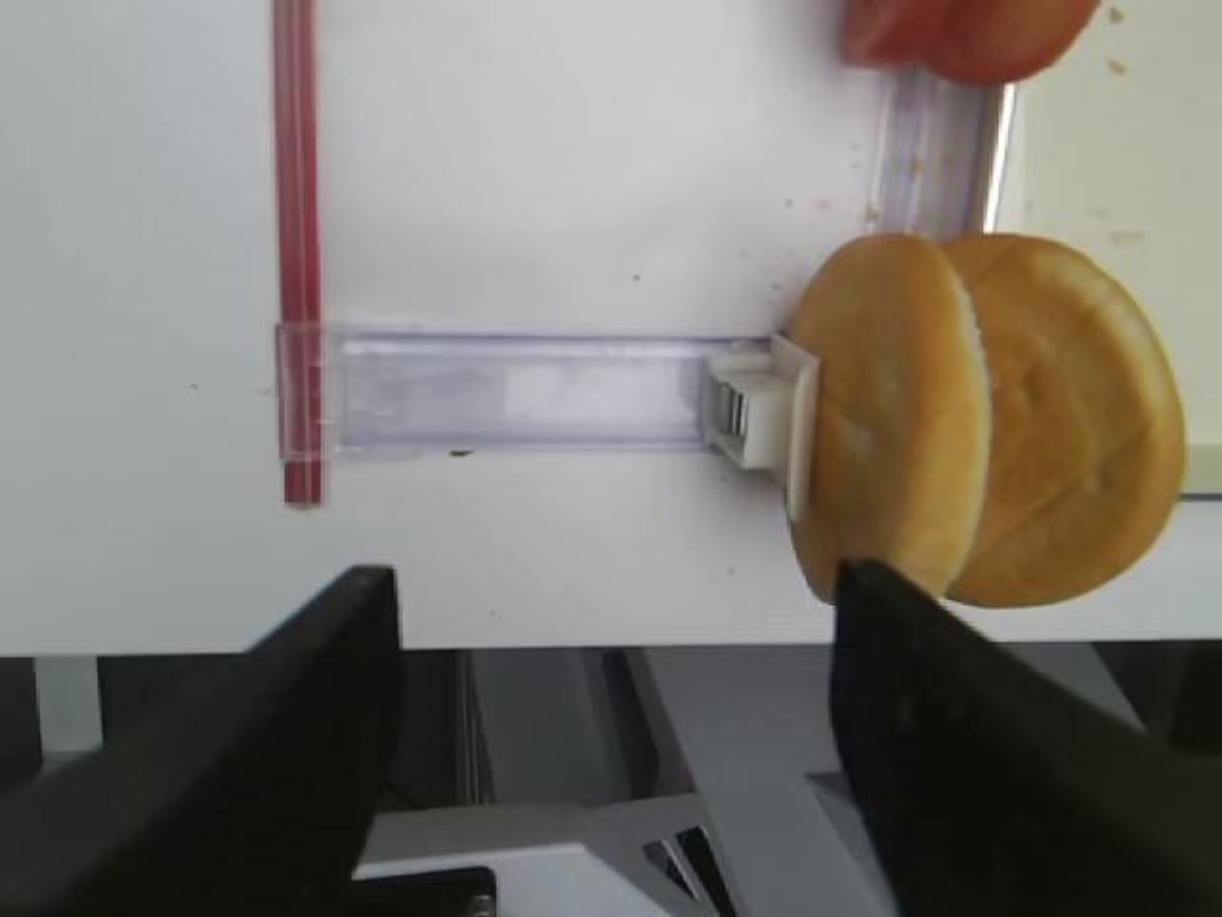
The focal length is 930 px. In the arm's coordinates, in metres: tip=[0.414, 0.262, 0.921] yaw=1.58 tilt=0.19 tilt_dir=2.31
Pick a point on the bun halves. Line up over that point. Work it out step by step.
Bun halves: at (974, 442)
Where the gripper would land: (533, 381)
Error right in the image ~ 0.080 m
Error up in the image ~ 0.005 m (measured parallel to the ground, though from here the point appears below the landing spot)
Image right, in the arm's axes = (cos(yaw), sin(yaw)) = (cos(1.58), sin(1.58)) = (-0.009, 1.000)
Image up, in the arm's axes = (-sin(yaw), cos(yaw)) = (-1.000, -0.009)
Move = error right * image right + error up * image up = 0.080 * (-0.009, 1.000) + 0.005 * (-1.000, -0.009) = (-0.006, 0.080) m
Target = tip + move = (0.414, 0.262) + (-0.006, 0.080) = (0.408, 0.342) m
Length of the move = sqrt((-0.006)**2 + 0.080**2) = 0.080 m
Already lined up (within 0.02 m)? 0.080 >= 0.02, so no
